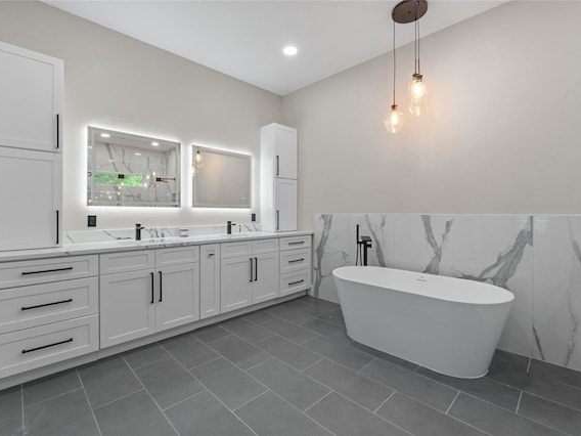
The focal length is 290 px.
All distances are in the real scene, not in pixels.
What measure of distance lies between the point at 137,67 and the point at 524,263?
4.22m

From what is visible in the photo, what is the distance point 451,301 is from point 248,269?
6.71ft

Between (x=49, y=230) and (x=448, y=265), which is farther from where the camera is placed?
(x=448, y=265)

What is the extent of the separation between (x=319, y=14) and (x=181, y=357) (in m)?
3.31

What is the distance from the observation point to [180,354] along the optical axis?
2409 millimetres

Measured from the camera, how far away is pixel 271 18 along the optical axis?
279 centimetres

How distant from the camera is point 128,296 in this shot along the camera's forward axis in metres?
2.41

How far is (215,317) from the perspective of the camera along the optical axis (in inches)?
120

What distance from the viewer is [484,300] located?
2.42 metres

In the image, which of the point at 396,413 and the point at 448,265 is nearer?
the point at 396,413

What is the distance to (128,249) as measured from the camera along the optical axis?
239 cm

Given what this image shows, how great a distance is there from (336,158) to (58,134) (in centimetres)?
295

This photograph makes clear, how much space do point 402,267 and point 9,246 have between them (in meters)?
3.49

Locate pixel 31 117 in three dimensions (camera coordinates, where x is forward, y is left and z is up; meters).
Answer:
(2.18, 1.97, 0.77)

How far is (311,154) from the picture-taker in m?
4.19

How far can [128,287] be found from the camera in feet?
7.89

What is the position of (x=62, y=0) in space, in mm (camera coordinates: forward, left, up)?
(2528, 2008, 1916)

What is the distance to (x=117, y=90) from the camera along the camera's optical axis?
2973 millimetres

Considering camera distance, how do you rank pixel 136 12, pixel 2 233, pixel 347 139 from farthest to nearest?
pixel 347 139 > pixel 136 12 > pixel 2 233

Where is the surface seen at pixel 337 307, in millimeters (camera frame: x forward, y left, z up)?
(3600, -578, -1116)

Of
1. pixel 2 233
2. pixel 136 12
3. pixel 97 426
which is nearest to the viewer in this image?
pixel 97 426

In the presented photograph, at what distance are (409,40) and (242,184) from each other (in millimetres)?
2634

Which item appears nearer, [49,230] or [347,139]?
[49,230]
